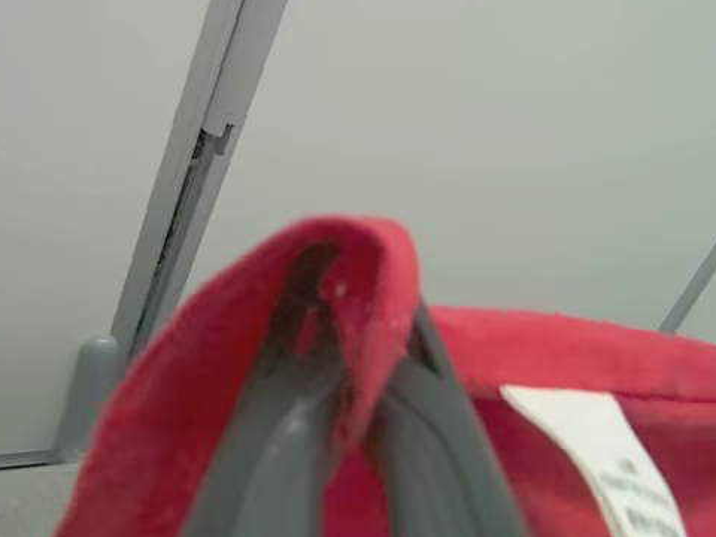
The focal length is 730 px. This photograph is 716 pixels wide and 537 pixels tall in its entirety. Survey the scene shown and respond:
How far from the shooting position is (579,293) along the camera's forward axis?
119.9cm

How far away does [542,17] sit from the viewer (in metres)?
0.838

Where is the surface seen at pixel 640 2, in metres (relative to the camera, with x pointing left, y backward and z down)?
(-0.361, -0.904, -0.340)

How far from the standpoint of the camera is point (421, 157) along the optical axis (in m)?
0.866

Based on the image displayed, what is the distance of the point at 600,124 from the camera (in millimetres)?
999

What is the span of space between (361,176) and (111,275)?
29.2cm

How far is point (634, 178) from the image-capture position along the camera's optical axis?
1106 mm

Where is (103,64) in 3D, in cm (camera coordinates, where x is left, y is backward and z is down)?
(22.2, -62.5, -17.8)

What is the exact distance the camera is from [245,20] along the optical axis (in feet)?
2.177

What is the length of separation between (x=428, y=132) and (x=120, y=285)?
15.10 inches

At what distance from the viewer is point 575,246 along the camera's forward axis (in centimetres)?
112.5

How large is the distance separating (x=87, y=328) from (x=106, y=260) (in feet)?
0.277

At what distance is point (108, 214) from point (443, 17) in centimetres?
40.5

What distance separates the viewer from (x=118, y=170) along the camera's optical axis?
68.9cm

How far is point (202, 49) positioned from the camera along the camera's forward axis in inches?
26.02

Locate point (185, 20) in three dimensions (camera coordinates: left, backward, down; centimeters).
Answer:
(15.4, -63.9, -22.2)
